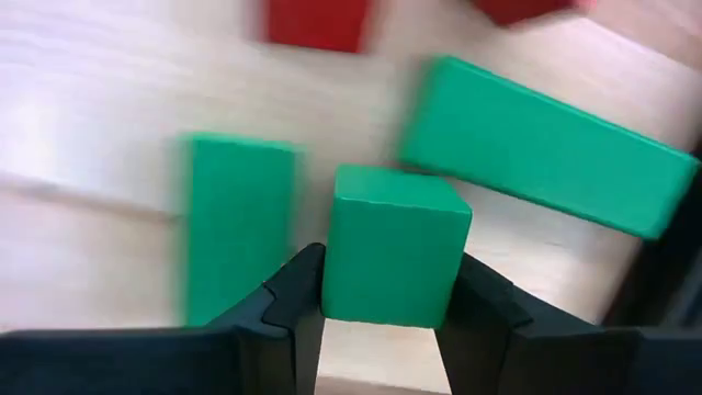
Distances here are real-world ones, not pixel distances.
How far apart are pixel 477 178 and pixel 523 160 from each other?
1.6cm

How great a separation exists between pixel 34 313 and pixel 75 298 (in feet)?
0.041

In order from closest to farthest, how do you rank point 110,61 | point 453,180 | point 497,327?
point 497,327 → point 110,61 → point 453,180

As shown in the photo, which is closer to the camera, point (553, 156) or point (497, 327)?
point (497, 327)

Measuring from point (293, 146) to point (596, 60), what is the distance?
0.101 meters

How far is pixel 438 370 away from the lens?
14.1 centimetres

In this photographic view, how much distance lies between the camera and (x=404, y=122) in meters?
0.110

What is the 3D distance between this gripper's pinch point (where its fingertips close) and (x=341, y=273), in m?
0.031

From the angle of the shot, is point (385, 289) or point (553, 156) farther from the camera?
point (553, 156)

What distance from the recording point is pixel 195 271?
10.6 cm

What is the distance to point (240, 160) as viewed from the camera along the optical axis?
0.099 m

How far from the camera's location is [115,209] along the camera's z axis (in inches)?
4.05

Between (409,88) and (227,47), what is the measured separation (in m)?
0.053

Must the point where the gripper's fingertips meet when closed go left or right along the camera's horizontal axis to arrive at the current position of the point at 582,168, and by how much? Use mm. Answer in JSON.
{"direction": "right", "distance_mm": 64}

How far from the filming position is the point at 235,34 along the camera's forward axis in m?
0.095

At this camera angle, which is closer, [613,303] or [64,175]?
[64,175]

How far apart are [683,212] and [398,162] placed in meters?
0.108

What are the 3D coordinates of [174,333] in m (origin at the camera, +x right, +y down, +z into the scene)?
(-0.018, 0.013, 0.035)

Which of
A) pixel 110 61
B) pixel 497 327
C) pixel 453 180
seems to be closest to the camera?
pixel 497 327

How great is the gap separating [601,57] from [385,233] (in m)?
0.098

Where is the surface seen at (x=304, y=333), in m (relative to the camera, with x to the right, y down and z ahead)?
(-0.009, 0.026, 0.069)

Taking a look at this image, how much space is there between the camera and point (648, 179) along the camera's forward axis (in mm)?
118

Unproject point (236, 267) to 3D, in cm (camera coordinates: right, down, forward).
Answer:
(-3.4, 2.1, 10.7)

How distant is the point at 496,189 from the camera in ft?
0.363

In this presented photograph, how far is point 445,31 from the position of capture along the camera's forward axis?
0.104 metres

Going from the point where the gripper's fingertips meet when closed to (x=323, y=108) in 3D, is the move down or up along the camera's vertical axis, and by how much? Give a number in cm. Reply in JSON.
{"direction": "up", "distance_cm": 4.5}

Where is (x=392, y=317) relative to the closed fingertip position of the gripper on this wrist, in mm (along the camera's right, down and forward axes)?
(-1, 9, -27)
